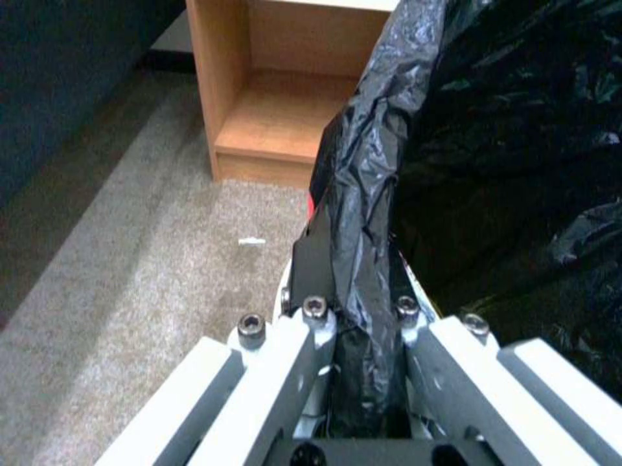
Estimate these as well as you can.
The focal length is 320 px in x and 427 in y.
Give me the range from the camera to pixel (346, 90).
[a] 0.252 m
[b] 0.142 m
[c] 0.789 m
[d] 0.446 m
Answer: [c]
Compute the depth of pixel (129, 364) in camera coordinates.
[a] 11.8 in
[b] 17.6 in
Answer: [b]
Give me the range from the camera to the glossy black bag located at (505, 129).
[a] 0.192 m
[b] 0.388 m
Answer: [a]
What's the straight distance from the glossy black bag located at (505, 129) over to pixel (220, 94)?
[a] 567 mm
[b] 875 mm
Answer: [a]
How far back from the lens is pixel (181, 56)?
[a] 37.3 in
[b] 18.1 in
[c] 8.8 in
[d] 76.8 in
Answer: [a]
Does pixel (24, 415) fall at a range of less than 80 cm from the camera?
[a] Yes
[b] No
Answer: [a]
